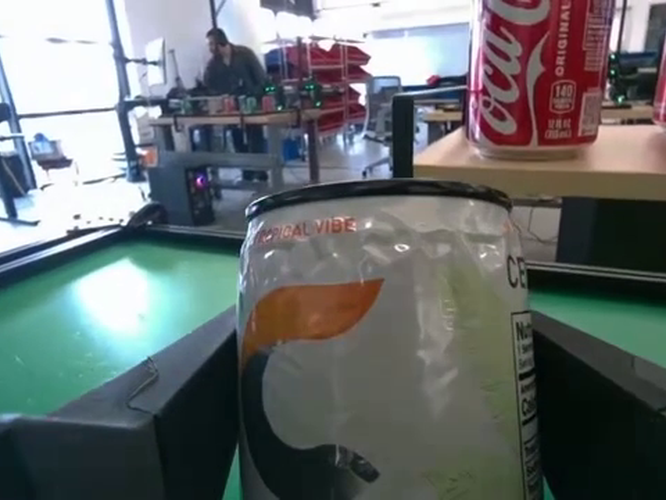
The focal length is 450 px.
Query: Estimate the distance between the camera and the red cola can at <544, 70>.
Result: 19.6cm
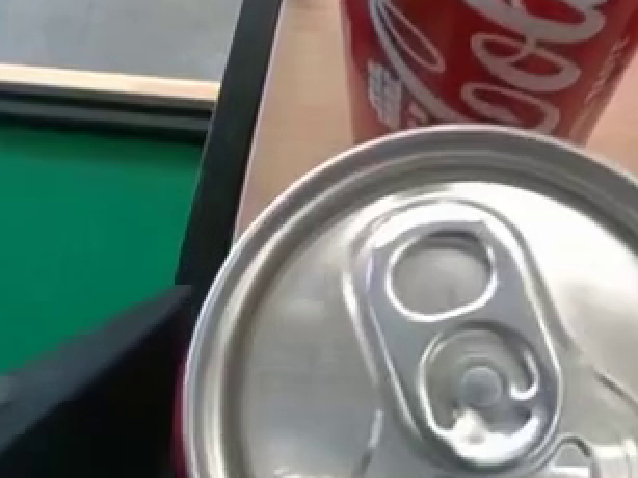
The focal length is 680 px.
Query: Estimate the distance between the camera and the silver-topped can at <468, 364>.
Result: 7.4cm
